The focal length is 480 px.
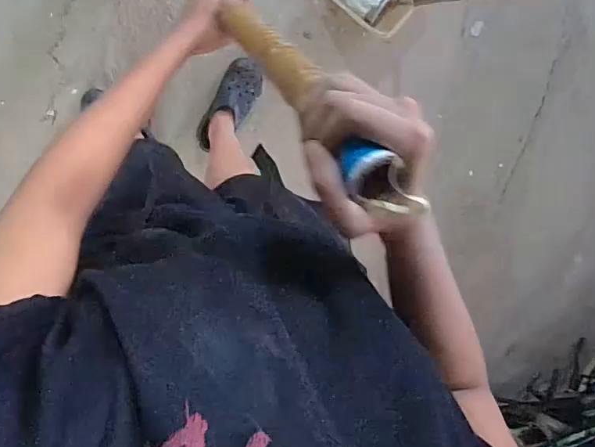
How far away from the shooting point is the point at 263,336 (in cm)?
23.5

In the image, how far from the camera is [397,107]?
0.254 meters

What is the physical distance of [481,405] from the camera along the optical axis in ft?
1.119

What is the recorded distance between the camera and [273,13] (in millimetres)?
1094

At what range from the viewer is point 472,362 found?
1.158ft

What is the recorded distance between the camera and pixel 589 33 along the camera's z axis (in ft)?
4.363

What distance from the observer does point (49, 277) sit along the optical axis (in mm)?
240

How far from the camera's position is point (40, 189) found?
0.301 m

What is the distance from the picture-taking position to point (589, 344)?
1.896 metres
